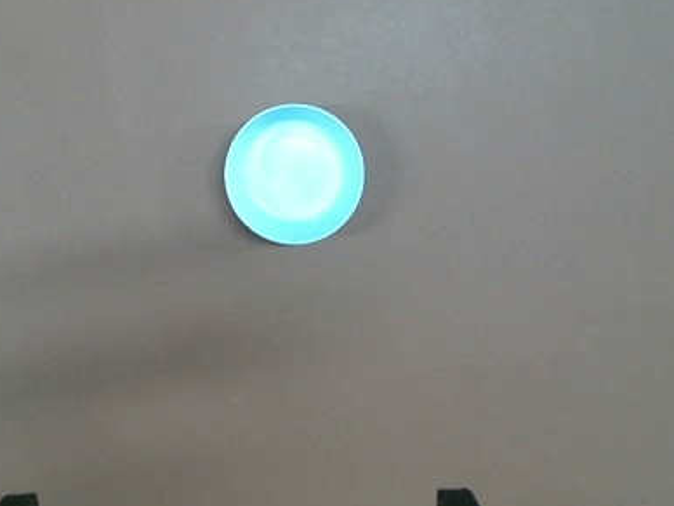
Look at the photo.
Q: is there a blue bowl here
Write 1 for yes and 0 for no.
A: 1
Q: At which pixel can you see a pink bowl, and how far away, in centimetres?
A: not in view
